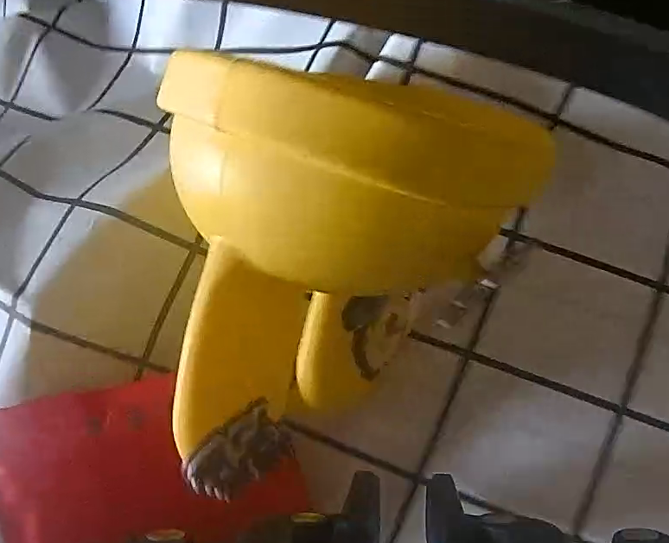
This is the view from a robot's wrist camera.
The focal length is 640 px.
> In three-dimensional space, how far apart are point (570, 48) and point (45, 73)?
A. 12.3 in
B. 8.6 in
B
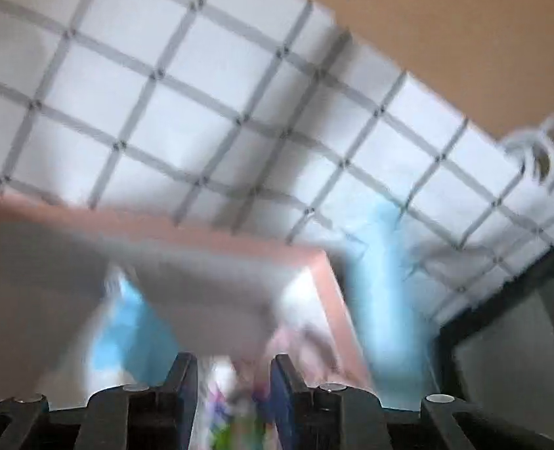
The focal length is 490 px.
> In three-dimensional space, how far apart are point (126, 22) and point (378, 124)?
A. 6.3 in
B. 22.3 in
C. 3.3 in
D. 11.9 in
A
